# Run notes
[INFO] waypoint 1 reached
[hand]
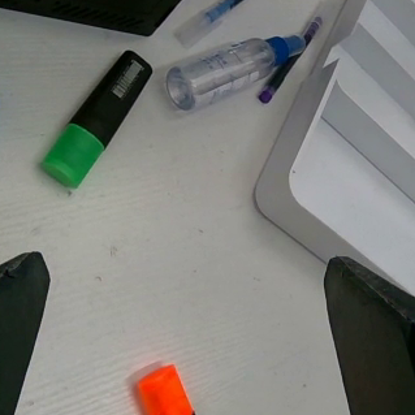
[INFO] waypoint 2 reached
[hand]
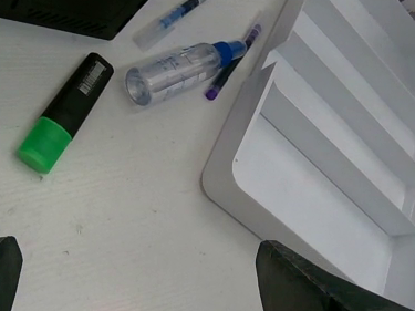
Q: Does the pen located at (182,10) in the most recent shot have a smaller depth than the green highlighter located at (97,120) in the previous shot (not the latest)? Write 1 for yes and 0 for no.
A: 0
